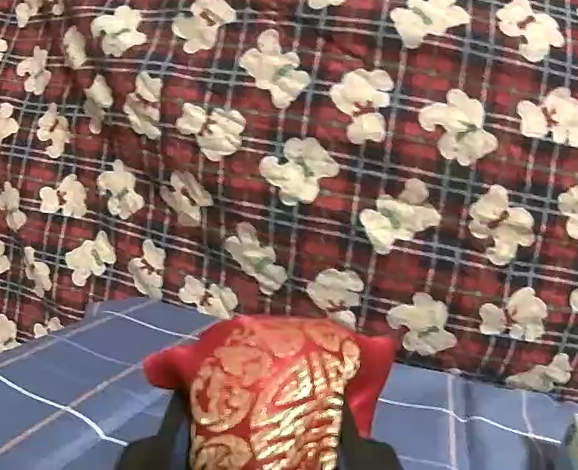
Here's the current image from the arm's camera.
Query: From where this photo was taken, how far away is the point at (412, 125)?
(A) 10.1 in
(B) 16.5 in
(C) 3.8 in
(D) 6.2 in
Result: (B)
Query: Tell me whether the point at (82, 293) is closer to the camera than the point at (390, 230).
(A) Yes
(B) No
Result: (B)
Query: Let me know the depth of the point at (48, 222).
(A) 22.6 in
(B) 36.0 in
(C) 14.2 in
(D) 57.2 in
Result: (A)
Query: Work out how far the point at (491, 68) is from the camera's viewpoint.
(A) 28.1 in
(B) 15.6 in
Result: (B)
